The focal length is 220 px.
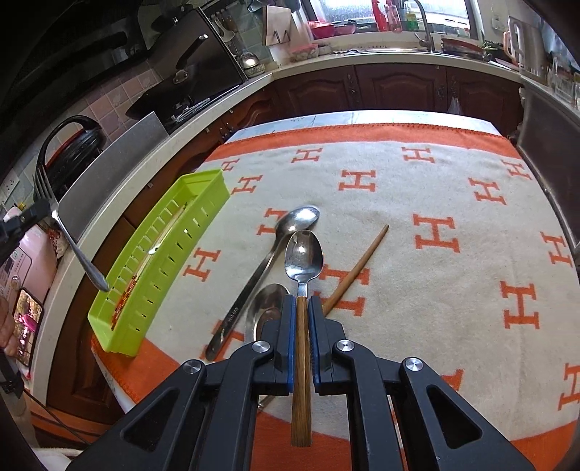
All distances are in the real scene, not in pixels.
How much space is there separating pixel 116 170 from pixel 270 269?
0.43 meters

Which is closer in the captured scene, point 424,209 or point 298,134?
point 424,209

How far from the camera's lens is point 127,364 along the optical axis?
0.19m

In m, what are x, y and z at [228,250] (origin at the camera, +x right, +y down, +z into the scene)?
(-0.085, 0.002, 0.257)

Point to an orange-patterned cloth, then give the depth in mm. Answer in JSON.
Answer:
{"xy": [417, 224], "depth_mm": 201}

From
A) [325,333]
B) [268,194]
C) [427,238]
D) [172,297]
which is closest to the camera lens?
[325,333]

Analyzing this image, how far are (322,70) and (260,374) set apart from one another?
3.188ft

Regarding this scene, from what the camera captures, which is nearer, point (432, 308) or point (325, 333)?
point (325, 333)

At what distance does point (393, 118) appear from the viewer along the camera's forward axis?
361mm

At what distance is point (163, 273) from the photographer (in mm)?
238

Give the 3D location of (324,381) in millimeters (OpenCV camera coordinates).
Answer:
(8, 45, 65)

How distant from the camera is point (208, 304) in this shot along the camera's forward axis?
0.711 ft

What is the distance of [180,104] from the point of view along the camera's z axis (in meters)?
0.60

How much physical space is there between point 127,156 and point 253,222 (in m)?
0.39

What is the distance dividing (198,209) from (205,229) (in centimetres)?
3.4

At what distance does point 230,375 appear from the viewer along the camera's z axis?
0.06m

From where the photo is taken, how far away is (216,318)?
0.668ft

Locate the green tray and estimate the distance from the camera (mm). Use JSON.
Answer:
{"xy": [163, 253], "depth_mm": 235}

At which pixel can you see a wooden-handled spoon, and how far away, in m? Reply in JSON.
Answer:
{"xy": [303, 260], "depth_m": 0.160}

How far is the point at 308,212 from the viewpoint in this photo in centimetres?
25.0
